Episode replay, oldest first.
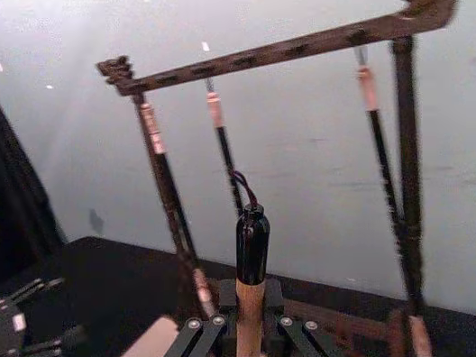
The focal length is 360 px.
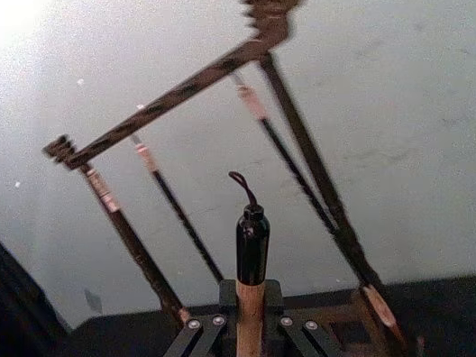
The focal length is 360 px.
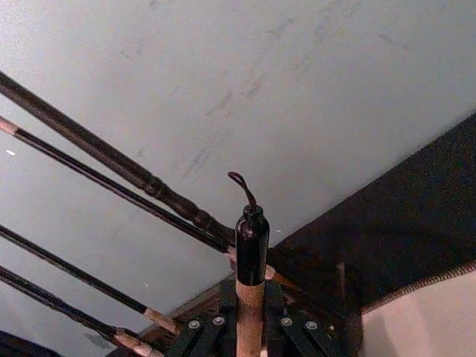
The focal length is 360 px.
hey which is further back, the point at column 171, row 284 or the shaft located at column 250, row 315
The farther one is the point at column 171, row 284.
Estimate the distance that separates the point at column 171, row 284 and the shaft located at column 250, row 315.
Straight line: 496 mm.
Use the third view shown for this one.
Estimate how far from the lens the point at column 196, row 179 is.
About 443 mm from the camera.
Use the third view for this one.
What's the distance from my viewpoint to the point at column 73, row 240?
Looks like 579 mm.
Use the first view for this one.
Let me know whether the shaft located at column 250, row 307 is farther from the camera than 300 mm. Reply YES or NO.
NO.
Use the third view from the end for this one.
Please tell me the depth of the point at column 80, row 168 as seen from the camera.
The point at column 80, row 168 sits about 782 mm away.
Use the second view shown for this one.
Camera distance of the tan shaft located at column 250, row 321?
That's 147 mm.
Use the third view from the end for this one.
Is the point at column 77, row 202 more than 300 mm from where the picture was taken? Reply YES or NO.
YES.
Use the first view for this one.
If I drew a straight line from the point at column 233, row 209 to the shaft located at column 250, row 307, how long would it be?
The distance is about 424 mm.
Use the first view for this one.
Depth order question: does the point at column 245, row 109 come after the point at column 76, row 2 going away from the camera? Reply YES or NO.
NO.
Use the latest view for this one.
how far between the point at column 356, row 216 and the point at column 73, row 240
My estimate is 450 mm.
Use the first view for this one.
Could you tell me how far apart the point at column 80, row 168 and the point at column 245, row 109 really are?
Somewhere around 476 mm.
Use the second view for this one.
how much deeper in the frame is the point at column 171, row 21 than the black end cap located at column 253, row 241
300 mm farther.
